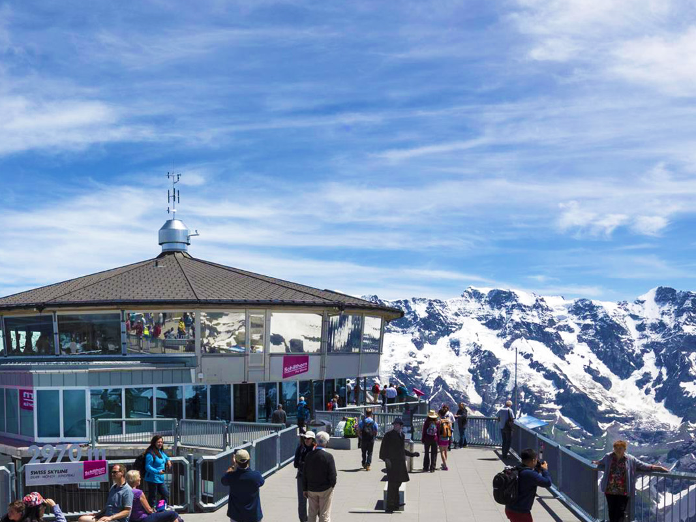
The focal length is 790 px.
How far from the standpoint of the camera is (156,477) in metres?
13.7

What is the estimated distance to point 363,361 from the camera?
44322 millimetres

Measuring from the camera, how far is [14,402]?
1218 inches

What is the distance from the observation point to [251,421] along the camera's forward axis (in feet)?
125

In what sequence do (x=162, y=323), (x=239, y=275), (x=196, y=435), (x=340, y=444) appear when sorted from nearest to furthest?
1. (x=196, y=435)
2. (x=340, y=444)
3. (x=162, y=323)
4. (x=239, y=275)

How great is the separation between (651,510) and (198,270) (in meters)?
33.6

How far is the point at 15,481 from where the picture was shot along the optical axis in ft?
46.8

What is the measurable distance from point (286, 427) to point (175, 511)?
38.7ft

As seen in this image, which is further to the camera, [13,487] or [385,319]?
[385,319]

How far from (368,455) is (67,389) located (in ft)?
44.0

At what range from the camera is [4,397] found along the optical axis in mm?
31559

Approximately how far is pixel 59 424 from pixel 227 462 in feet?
47.9

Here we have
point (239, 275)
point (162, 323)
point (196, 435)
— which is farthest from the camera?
point (239, 275)

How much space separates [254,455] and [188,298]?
17530 millimetres

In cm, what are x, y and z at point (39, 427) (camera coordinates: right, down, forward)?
(-1209, 653, 2933)

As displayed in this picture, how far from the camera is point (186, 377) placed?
3491 centimetres

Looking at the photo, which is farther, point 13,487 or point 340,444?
point 340,444

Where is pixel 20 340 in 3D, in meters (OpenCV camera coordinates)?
(-16.22, 3.95, 37.25)

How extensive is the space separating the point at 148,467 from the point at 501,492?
608 centimetres

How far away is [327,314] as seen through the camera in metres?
41.2

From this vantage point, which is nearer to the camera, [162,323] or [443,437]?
[443,437]

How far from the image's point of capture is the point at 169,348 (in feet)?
118

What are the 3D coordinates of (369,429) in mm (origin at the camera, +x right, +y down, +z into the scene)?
(618, 5052, 23483)
